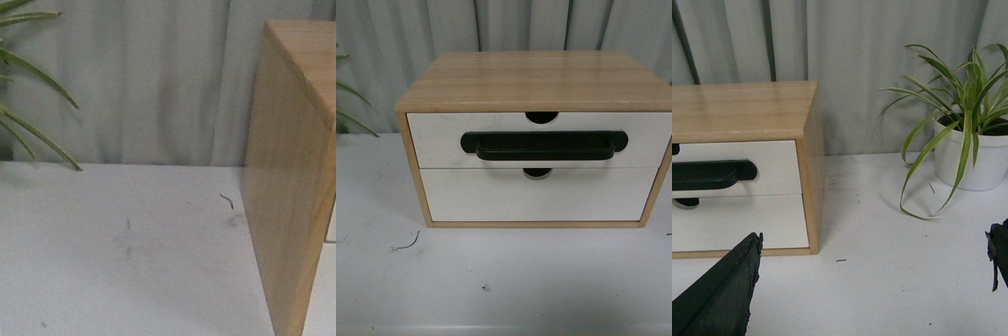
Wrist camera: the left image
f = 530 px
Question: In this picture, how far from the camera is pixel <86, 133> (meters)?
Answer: 0.662 meters from the camera.

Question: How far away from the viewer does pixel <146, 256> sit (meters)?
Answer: Approximately 0.525 meters.

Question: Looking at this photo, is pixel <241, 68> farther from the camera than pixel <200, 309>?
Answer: yep

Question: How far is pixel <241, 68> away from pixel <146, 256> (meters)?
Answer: About 0.236 meters, straight-line.

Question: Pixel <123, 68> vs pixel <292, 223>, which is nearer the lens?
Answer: I'd say pixel <292, 223>.

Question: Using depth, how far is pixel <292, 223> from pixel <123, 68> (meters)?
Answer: Just about 0.307 meters.

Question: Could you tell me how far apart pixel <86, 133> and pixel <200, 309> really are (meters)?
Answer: My estimate is 0.292 meters.

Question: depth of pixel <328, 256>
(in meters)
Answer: I'd say 0.371 meters.

